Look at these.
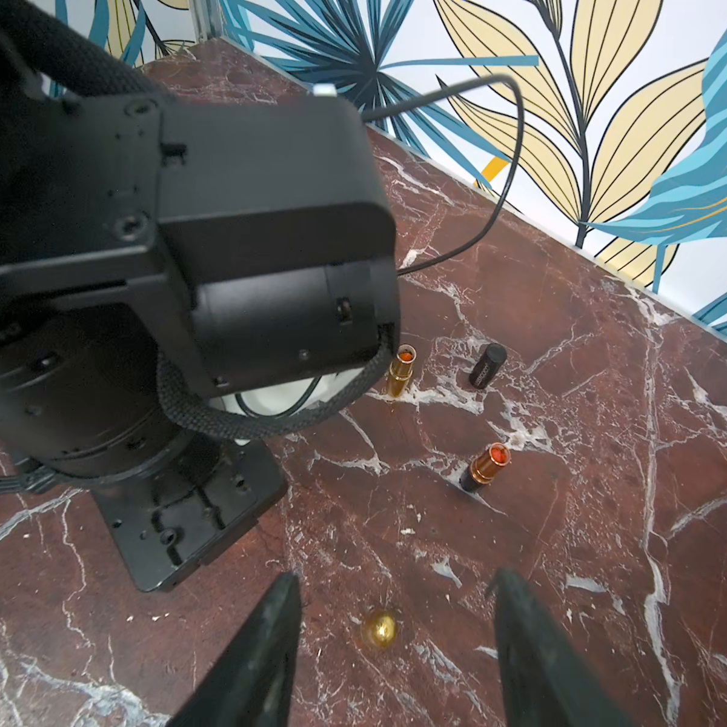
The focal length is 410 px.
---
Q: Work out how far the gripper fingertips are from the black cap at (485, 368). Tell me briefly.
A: My estimate: 29.1cm.
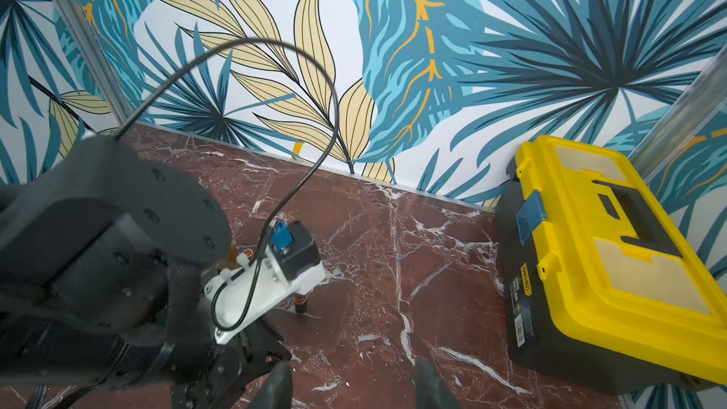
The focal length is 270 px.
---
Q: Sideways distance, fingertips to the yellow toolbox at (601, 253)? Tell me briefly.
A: Probably 28.9cm to the right.
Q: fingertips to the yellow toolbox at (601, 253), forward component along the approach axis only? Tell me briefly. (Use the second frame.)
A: Roughly 20.9cm ahead of the tips.
